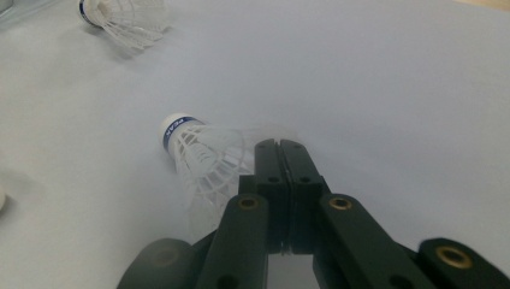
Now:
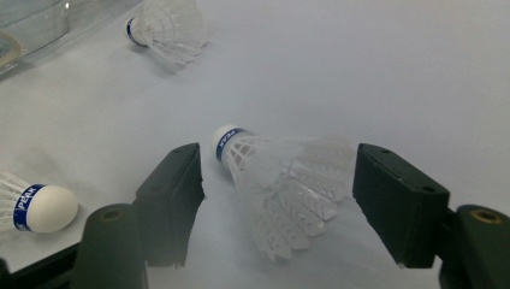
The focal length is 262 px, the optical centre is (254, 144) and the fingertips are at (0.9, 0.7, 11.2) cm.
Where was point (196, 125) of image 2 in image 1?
[150, 114]
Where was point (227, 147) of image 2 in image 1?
[175, 136]
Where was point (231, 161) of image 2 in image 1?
[176, 151]
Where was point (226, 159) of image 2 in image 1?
[173, 149]
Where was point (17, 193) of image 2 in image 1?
out of view
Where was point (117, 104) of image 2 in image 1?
[64, 88]
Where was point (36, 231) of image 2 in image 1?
out of view
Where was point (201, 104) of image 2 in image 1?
[156, 91]
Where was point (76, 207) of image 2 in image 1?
[3, 199]
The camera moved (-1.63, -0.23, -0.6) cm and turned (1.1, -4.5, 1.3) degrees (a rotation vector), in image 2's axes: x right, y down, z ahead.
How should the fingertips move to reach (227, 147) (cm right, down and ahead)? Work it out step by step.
Same point in image 1: (175, 136)
Lens distortion: small
Corrected for the turn = (175, 136) rotated by (-1.1, 4.5, -1.3) degrees = (197, 143)
Parallax in x = 197 - 227 = -30 px
Pixels from centre = 197 - 254 = -57 px
Depth = (focal length × move right - pixels from centre × move ahead) / parallax = (262 × (-1.63) - (-57) × (-0.6)) / (-30) = (-427.06 - 34.2) / (-30) = -461.26 / (-30) = 15.4 cm
Right of the camera = (x - centre x) × depth / focal length = (227 - 254) × 15.4 / 262 = -1.6 cm
Down from the camera = (y - centre y) × depth / focal length = (147 - 144) × 15.4 / 262 = 0.2 cm
From the fingertips = (right, down, depth) - fingertips = (-1.6, 0.2, 15.4) - (0.9, 0.7, 11.2) = (-2.5, -0.5, 4.2) cm
Would the fingertips close on that exact spot? no
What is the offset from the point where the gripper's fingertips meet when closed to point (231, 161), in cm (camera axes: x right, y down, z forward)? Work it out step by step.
Same point in image 1: (176, 151)
Lens distortion: small
Corrected for the turn = (176, 151) rotated by (-1.1, 4.5, -1.3) degrees = (198, 157)
Parallax in x = 198 - 231 = -33 px
Pixels from centre = 198 - 254 = -56 px
Depth = (focal length × move right - pixels from centre × move ahead) / parallax = (262 × (-1.63) - (-56) × (-0.6)) / (-33) = (-427.06 - 33.6) / (-33) = -460.66 / (-33) = 14.0 cm
Right of the camera = (x - centre x) × depth / focal length = (231 - 254) × 14.0 / 262 = -1.2 cm
Down from the camera = (y - centre y) × depth / focal length = (161 - 144) × 14.0 / 262 = 0.9 cm
From the fingertips = (right, down, depth) - fingertips = (-1.2, 0.9, 14.0) - (0.9, 0.7, 11.2) = (-2.1, 0.2, 2.8) cm
Would the fingertips close on that exact spot? no
